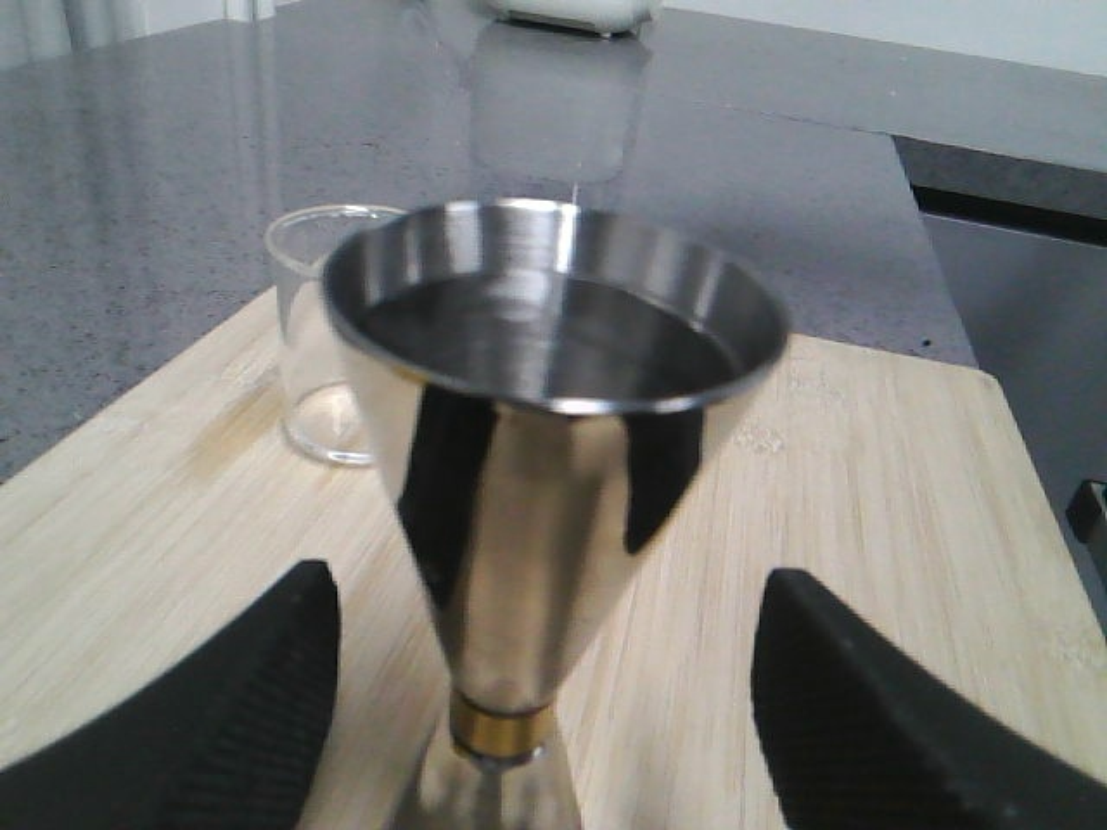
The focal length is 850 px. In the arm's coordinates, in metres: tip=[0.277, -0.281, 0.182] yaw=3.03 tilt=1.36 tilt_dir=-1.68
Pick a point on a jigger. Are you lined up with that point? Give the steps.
Jigger: at (556, 358)
Where the gripper would land if it went straight down: (551, 622)
Gap right in the image ≈ -0.002 m
Gap up in the image ≈ 0.009 m
Image right, in the arm's axes = (cos(yaw), sin(yaw)) = (cos(3.03), sin(3.03)) = (-0.994, 0.111)
Image up, in the arm's axes = (-sin(yaw), cos(yaw)) = (-0.111, -0.994)
Move = gap right × image right + gap up × image up = -0.002 × (-0.994, 0.111) + 0.009 × (-0.111, -0.994) = (0.001, -0.009) m
New position = tip + move = (0.277, -0.281) + (0.001, -0.009) = (0.278, -0.290) m
Length of the move = √(0.001² + (-0.009)²) = 0.009 m
Lined up (within 0.02 m)? 0.009 < 0.02, so yes
